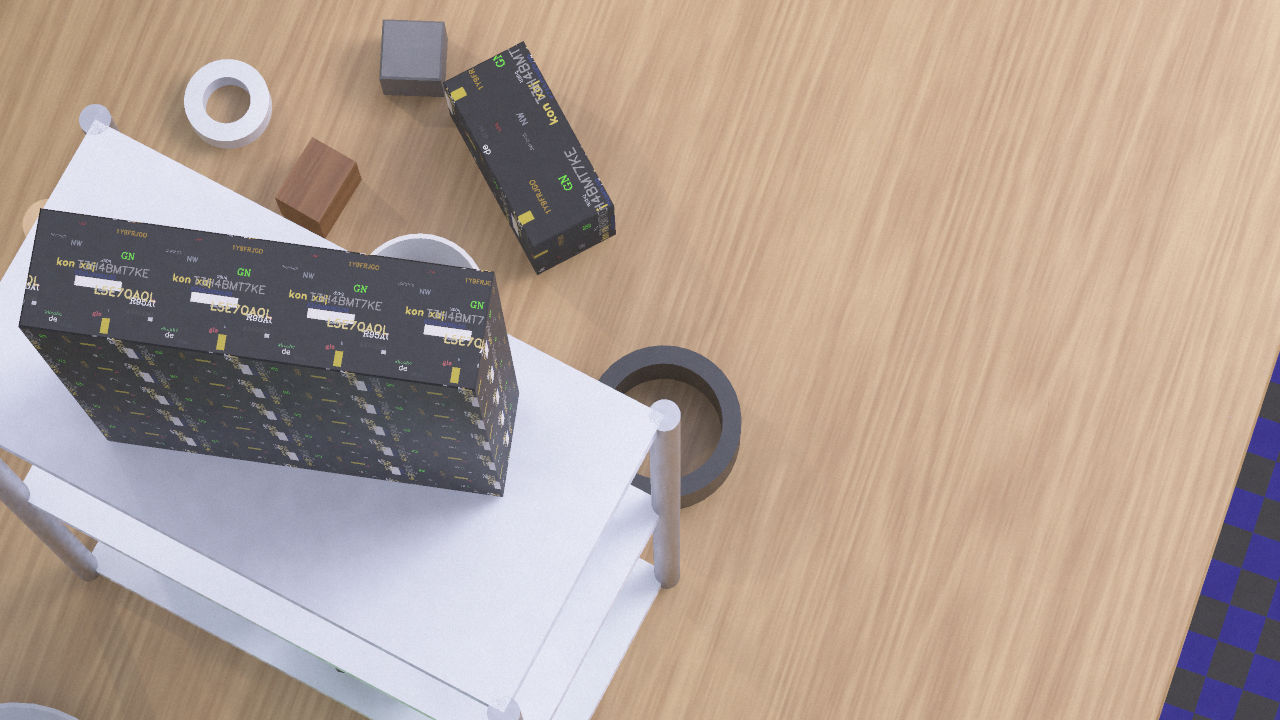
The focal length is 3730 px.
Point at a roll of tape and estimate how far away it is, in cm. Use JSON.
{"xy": [218, 79], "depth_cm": 247.9}
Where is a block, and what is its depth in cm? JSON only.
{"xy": [413, 58], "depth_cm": 245.6}
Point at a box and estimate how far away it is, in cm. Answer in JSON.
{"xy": [276, 350], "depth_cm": 163.8}
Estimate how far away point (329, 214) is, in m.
2.446
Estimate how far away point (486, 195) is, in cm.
247.8
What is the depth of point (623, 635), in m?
2.399
